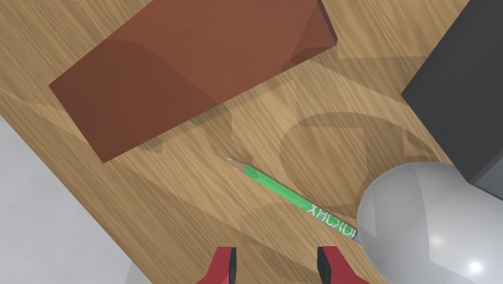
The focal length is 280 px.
1. Would you say the end effector should go up or down, in its camera view, to point directly at the block @ (184, 64)? Reply in plain English.
To point right at the block @ (184, 64), the image-frame shift for the gripper is up.
2. remaining end effector advance to the pencil? No need to be exact. Reply in plain English.
Along the tool axis, the pencil sits beyond the tool tip by 0.05 m.
3. Is the separation between the ball and the tool tip below 0.09 m? Return a boolean.
true
4. pixel (190, 183) relative to the jaws, all three axes please
No need to be exact. Reply in plain English.
In the tool frame, pixel (190, 183) is offset from the fingertips by 0.06 m left, 0.01 m up and 0.08 m forward.
5. right shift needed to reach the pencil? Return a boolean.
true
